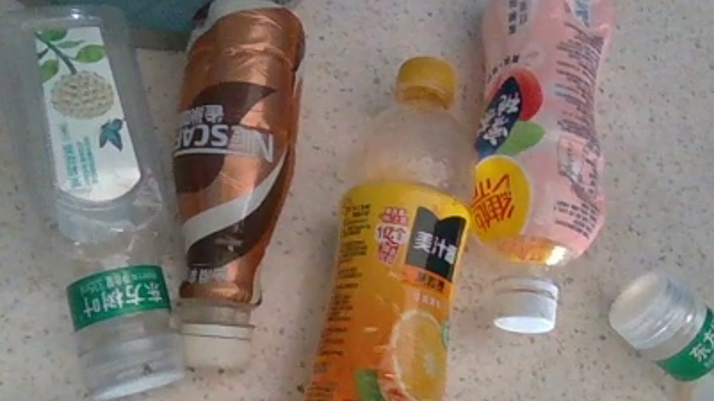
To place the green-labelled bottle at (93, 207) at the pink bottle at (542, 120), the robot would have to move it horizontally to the right in the image.
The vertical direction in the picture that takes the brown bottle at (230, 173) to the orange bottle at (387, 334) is down.
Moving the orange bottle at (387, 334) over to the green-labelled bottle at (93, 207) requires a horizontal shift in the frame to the left.
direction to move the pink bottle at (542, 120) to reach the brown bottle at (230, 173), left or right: left
